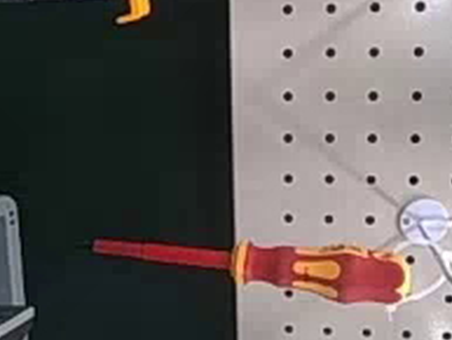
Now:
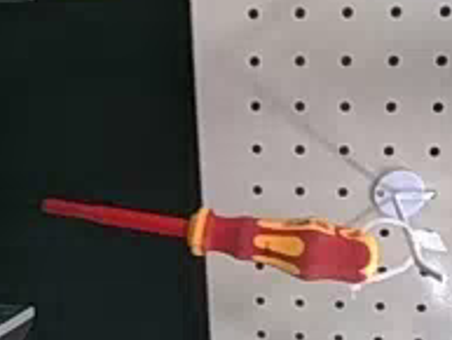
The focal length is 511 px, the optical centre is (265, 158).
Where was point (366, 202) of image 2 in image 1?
[392, 230]
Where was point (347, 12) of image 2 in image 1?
[374, 52]
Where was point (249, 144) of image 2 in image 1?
[281, 174]
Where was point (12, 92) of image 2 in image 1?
[58, 125]
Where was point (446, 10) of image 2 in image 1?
out of view
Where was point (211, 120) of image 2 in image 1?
[246, 151]
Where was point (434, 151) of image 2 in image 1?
out of view
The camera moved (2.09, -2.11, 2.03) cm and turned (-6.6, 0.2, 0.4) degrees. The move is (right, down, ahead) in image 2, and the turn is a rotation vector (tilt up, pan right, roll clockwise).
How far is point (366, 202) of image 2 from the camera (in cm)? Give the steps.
Match in image 1: (392, 230)
Lens distortion: small
Without the rotation = (392, 230) rotated by (6.6, -0.2, -0.4) degrees = (389, 170)
Shift in y = 170 - 202 = -32 px
Pixels from centre = 170 - 158 = 12 px
Depth = (focal length * move down - pixels from centre * move ahead) / shift = (511 * (-2.11) - 12 * 2.03) / (-32) = (-1078.21 - 24.36) / (-32) = -1102.57 / (-32) = 34.5 cm
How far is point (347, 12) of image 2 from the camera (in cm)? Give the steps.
Match in image 1: (374, 52)
Lens distortion: small
Without the rotation = (374, 52) rotated by (6.6, -0.2, -0.4) degrees = (375, -12)
Shift in x = 375 - 347 = 28 px
Pixels from centre = 375 - 265 = 110 px
Depth = (focal length * move right - pixels from centre * move ahead) / shift = (511 * 2.09 - 110 * 2.03) / 28 = (1067.99 - 223.3) / 28 = 844.69 / 28 = 30.2 cm
